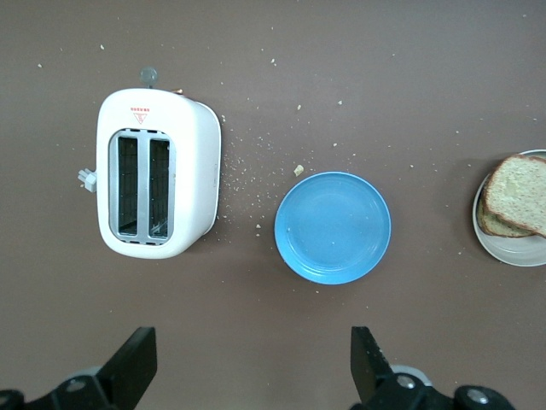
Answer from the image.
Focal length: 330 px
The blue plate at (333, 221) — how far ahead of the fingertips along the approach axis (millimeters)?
421 millimeters
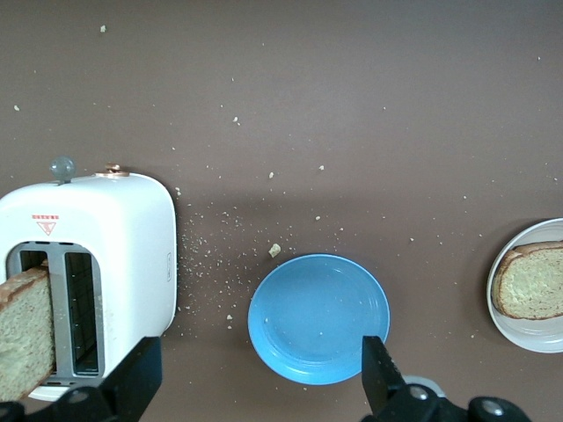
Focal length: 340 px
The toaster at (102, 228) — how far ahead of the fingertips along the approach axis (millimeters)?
150 millimeters
